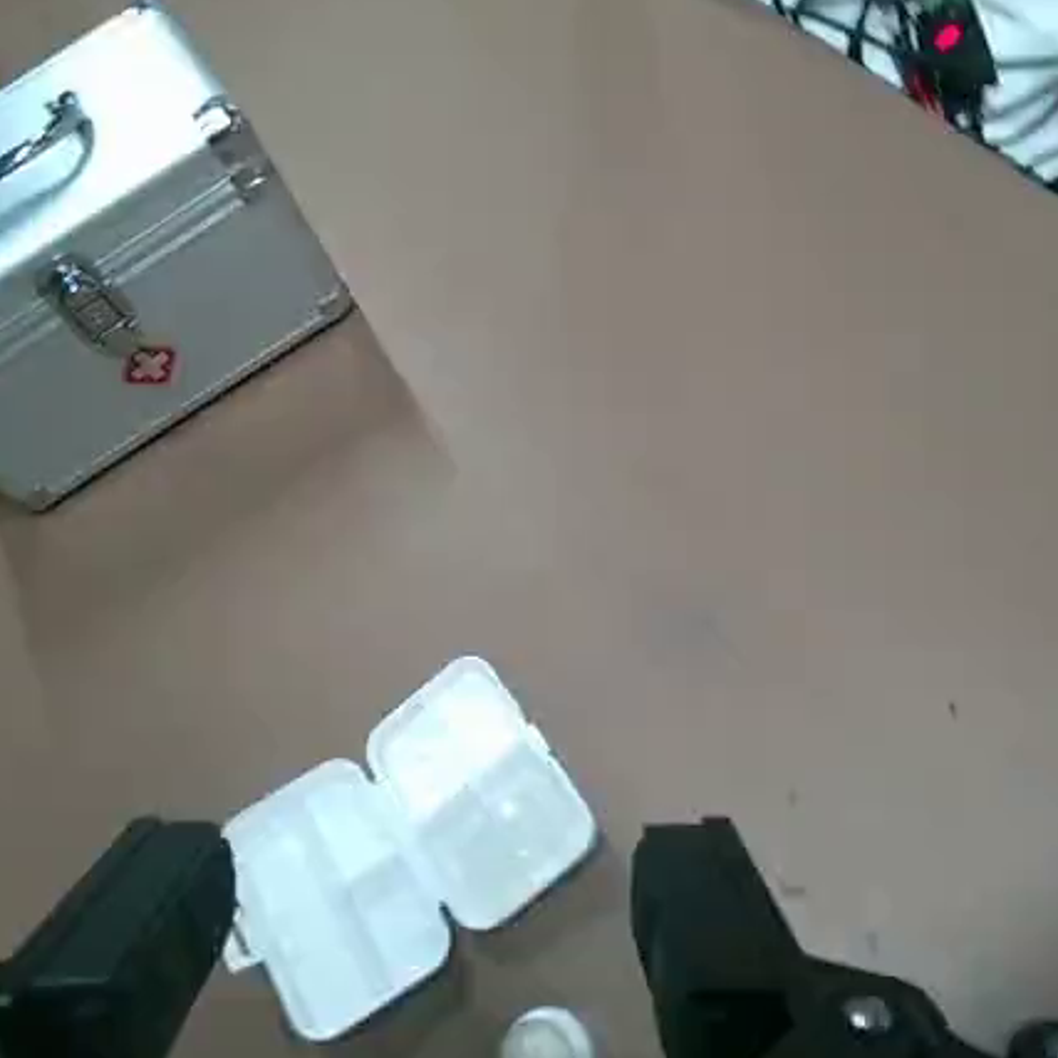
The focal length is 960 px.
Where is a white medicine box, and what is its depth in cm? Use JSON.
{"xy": [469, 821], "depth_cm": 42.5}
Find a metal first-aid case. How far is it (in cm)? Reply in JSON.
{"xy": [87, 256], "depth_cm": 49.6}
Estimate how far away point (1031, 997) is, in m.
0.355
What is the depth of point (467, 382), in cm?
56.5
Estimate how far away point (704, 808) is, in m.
0.419
